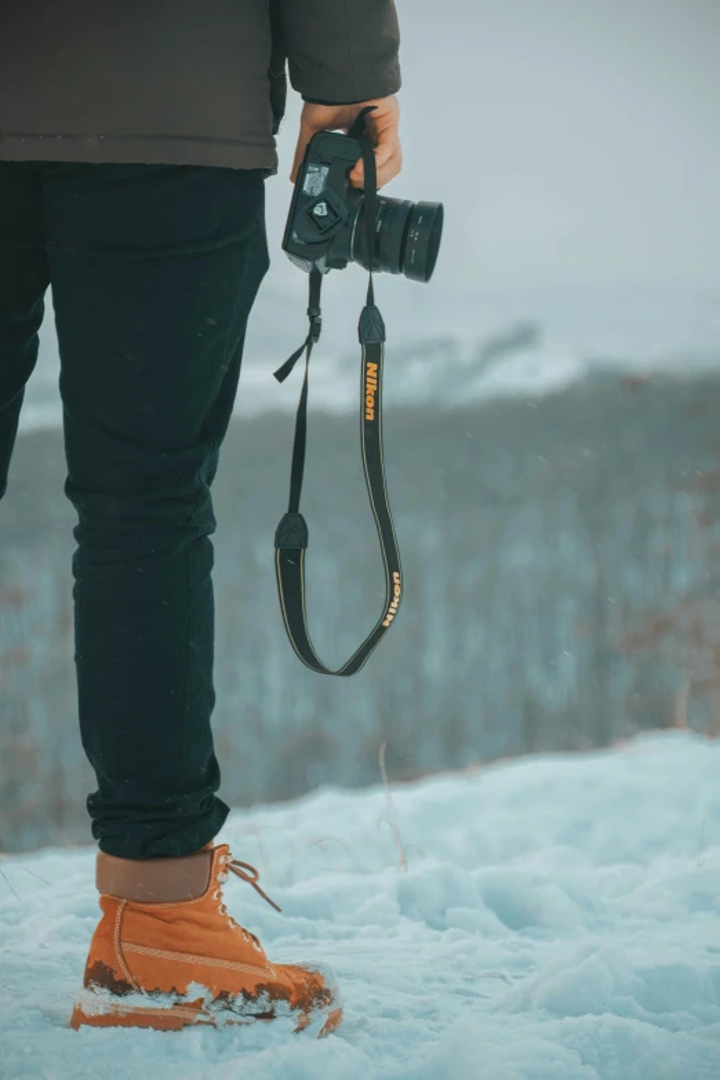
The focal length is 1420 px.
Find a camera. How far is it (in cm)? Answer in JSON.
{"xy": [345, 218], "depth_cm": 159.9}
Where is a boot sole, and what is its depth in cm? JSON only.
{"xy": [180, 1015], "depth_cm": 145.5}
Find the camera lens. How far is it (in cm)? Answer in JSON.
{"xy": [400, 237], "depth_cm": 160.8}
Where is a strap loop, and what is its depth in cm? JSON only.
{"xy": [370, 458], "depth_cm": 160.5}
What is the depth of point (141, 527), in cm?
144.9
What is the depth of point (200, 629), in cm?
149.7
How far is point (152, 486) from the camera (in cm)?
144.9
